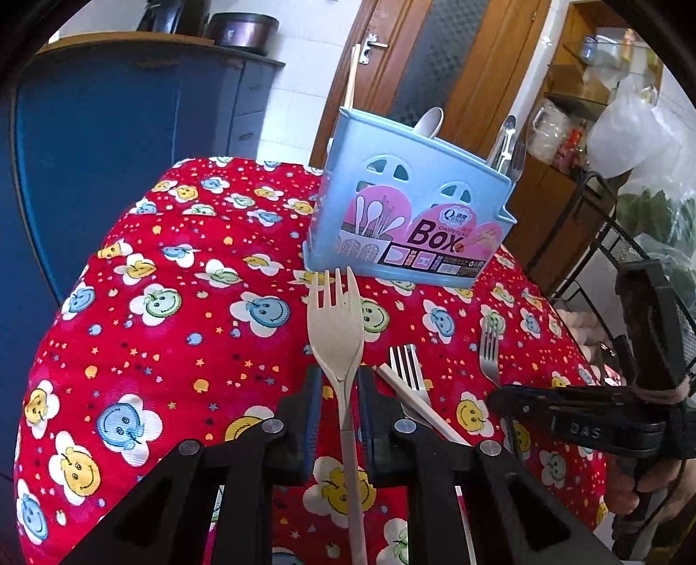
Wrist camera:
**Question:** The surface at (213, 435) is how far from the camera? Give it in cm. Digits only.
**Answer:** 11.3

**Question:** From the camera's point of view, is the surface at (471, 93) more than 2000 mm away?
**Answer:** no

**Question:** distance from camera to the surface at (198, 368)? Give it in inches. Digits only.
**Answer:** 5.4

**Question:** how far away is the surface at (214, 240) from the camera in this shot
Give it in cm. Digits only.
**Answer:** 24.0

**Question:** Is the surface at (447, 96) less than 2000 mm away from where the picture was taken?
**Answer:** yes

